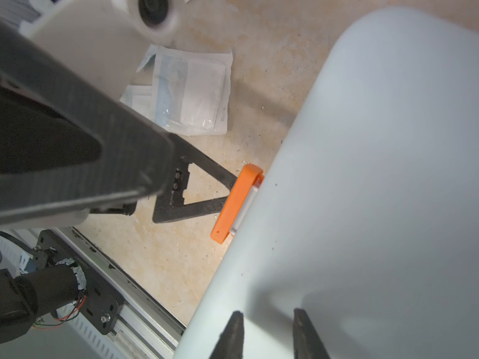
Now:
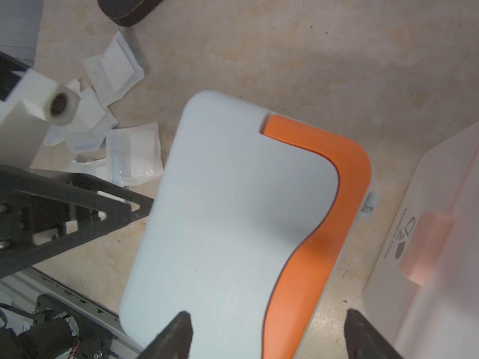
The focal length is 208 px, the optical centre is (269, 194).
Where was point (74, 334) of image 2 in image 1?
[80, 287]
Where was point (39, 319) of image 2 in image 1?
[40, 257]
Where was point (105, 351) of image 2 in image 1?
[113, 315]
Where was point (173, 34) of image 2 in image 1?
out of view
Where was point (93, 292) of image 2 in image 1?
[108, 245]
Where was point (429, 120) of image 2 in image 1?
out of view
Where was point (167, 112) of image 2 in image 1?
[248, 44]
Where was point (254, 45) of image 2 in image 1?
out of view
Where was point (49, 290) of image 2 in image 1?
[56, 228]
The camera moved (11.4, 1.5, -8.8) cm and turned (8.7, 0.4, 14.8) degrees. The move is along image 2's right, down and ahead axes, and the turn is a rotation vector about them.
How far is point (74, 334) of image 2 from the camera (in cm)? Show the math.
Match in image 1: (80, 287)
Lens distortion: small, but non-square pixels can throw off triangulation
Depth by eye ≈ 39.0 cm
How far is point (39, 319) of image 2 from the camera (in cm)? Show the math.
Match in image 1: (40, 257)
Lens distortion: small, but non-square pixels can throw off triangulation
Depth by eye ≈ 40.4 cm
